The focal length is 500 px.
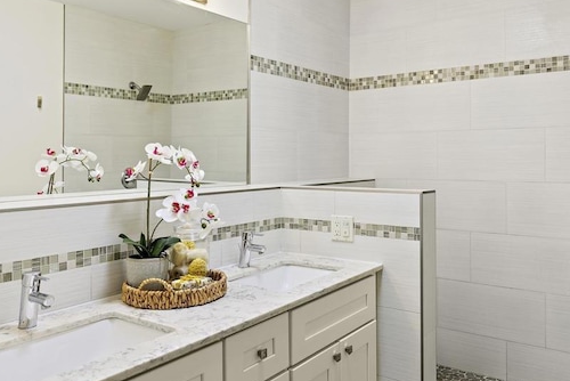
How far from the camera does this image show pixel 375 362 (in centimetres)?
221

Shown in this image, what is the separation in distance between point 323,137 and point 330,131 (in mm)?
91

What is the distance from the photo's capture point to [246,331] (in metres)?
1.52

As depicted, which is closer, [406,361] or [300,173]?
[406,361]

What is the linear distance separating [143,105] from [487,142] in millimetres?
1958

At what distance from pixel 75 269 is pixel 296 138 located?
162 centimetres

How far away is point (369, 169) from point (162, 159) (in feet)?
6.18

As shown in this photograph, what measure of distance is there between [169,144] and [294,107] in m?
0.94

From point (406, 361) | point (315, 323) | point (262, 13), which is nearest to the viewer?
point (315, 323)

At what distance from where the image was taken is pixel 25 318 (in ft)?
4.78

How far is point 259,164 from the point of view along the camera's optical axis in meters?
2.71

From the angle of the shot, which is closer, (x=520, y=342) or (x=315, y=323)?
(x=315, y=323)

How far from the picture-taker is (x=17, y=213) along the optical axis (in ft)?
5.02

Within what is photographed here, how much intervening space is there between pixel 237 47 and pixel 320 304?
143cm

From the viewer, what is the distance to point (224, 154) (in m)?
2.56

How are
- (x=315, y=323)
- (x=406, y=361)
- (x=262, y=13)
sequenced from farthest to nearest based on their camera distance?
(x=262, y=13) → (x=406, y=361) → (x=315, y=323)

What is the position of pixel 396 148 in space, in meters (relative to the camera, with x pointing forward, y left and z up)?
(3.28, -0.73, 0.27)

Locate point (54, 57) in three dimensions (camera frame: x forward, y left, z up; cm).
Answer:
(181, 83, 48)

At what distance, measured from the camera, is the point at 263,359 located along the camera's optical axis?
1585 mm

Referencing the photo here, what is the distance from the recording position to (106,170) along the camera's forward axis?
78.5 inches

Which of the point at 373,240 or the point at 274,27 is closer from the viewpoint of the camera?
the point at 373,240

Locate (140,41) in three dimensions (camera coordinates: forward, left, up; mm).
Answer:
(2156, 618, 639)

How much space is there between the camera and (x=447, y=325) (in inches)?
122
